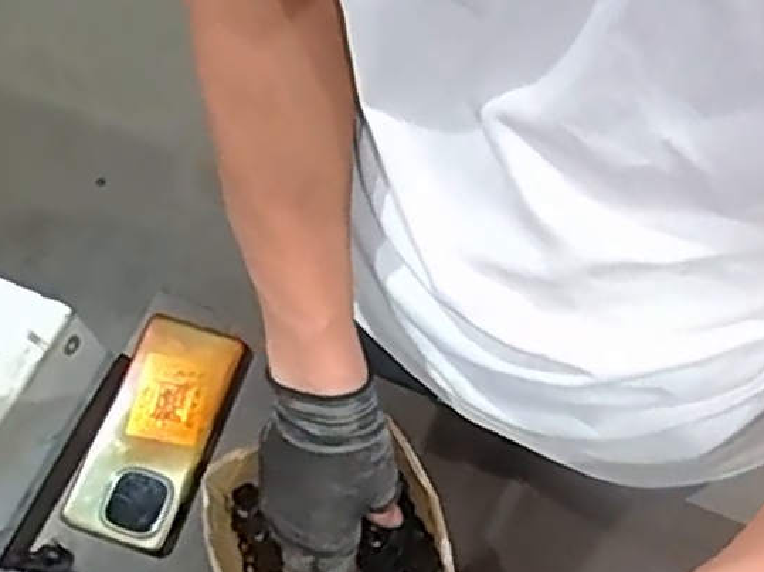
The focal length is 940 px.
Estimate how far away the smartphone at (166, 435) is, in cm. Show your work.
Opposite edges: (200, 327), (112, 541)
Physical span across the line of sight ≈ 16.6 cm
Span in the image = √((200 − 112)² + (541 − 327)²) = 231 px
Distance from the camera = focal length × physical span / span in the image = 940 × 16.6 / 231 = 67.5 cm
